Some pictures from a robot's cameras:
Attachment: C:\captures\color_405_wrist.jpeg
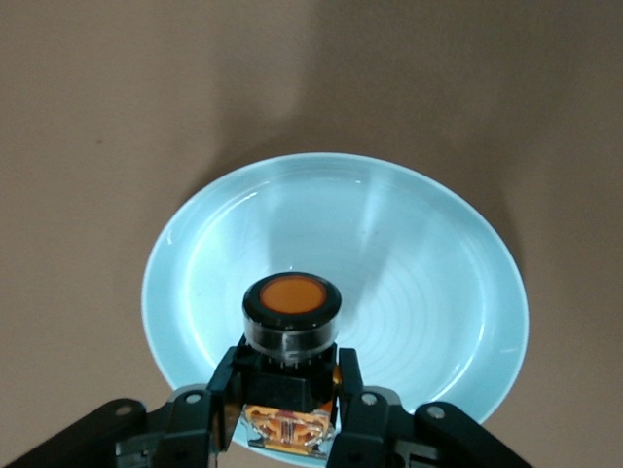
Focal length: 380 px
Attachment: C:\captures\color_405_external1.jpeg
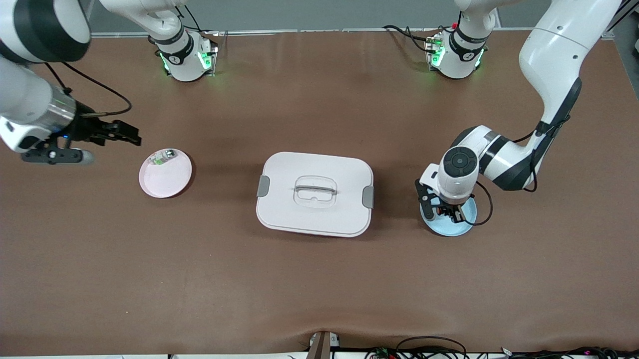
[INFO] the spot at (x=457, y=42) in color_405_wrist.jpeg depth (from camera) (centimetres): 14
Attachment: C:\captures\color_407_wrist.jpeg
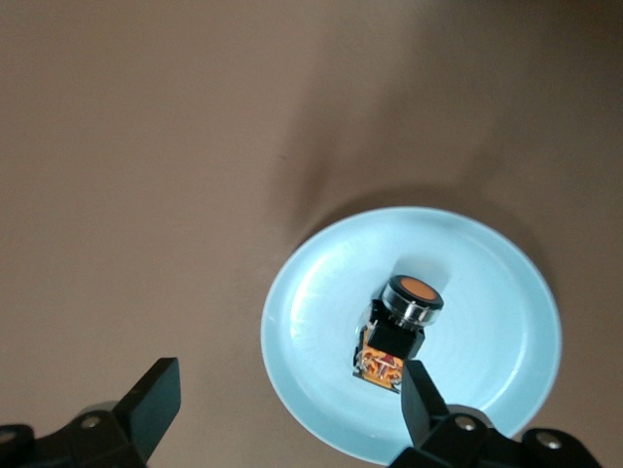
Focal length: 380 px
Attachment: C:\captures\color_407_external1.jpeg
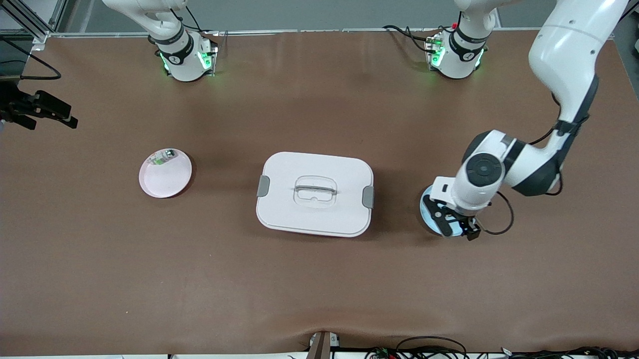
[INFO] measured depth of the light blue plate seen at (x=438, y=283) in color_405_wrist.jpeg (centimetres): 18
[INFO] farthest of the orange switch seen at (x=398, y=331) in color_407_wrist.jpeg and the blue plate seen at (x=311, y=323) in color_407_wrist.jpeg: blue plate
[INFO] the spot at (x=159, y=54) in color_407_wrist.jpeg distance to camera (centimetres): 23
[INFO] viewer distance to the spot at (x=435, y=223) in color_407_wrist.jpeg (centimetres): 22
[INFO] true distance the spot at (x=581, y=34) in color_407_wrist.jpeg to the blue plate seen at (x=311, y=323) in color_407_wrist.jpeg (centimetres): 22
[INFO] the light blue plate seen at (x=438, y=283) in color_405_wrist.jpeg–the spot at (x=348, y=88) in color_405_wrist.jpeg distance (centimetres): 10
